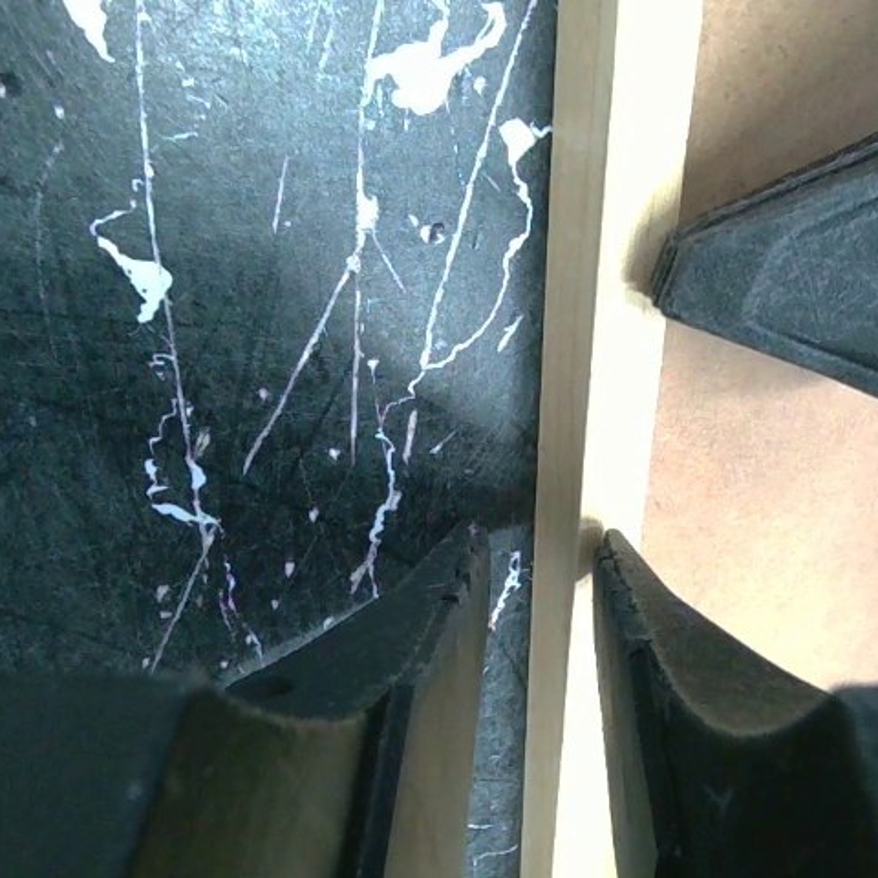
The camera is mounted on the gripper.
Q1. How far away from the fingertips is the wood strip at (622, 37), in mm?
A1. around 86 millimeters

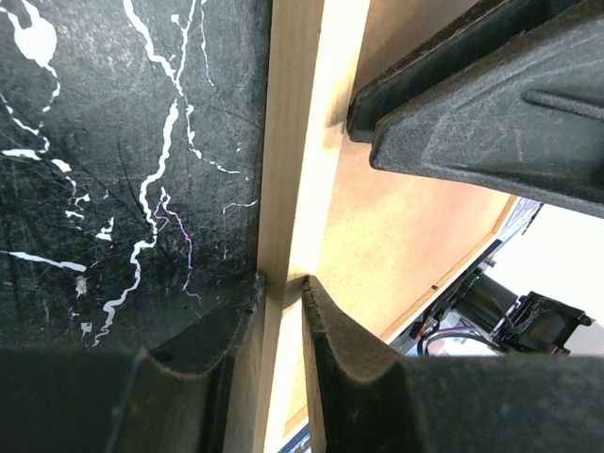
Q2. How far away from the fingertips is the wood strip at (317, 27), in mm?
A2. around 88 millimeters

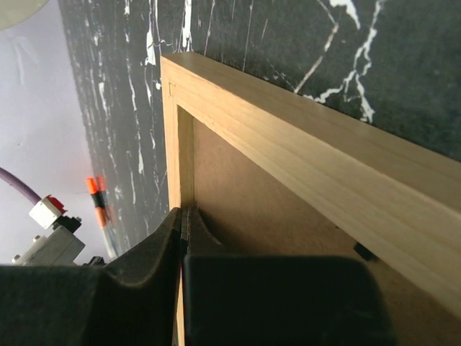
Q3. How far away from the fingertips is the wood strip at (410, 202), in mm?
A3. around 111 millimeters

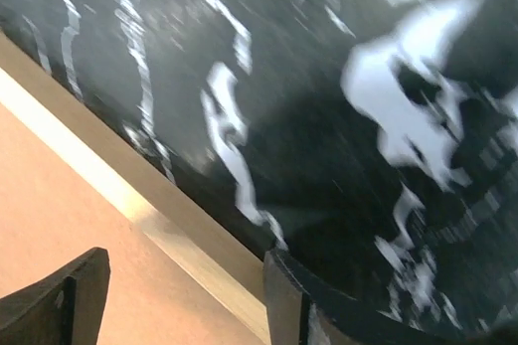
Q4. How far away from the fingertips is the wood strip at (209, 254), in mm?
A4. around 9 millimeters

